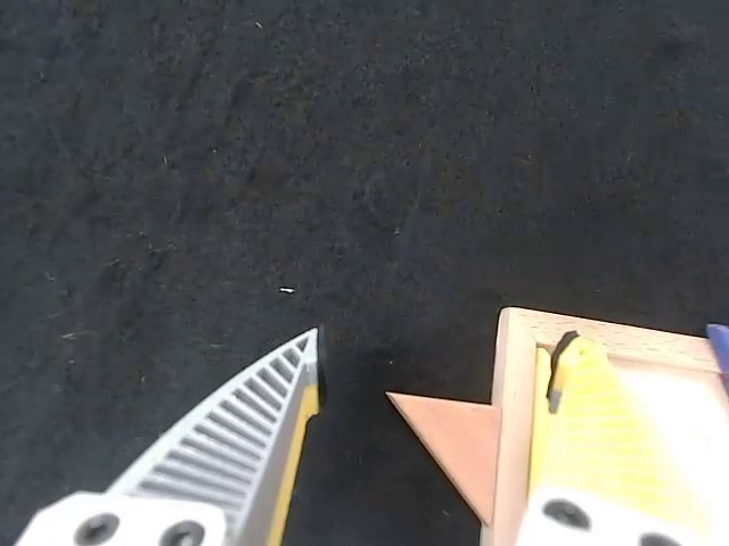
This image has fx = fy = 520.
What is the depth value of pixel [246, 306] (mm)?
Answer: That's 158 mm.
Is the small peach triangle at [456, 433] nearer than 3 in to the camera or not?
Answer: No
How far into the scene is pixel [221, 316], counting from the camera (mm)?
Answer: I'd estimate 157 mm.
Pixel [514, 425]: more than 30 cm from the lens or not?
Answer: No
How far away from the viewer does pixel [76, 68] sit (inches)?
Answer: Its depth is about 6.5 in.
